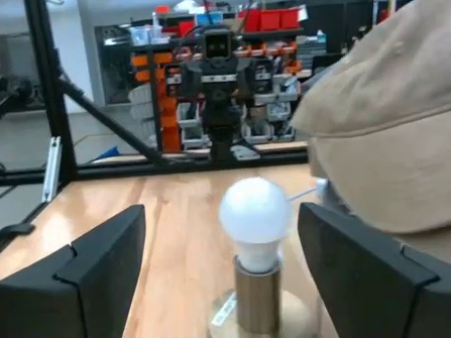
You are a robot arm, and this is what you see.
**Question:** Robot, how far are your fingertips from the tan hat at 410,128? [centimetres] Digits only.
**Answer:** 16.6

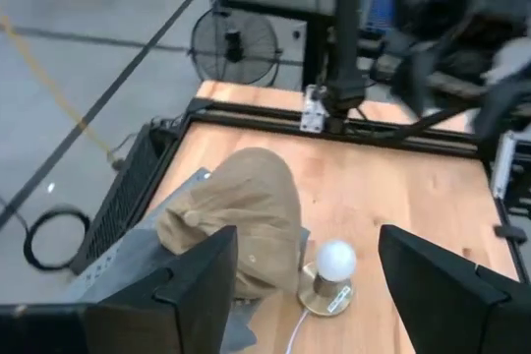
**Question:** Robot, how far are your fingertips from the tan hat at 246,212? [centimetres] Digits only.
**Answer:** 25.8

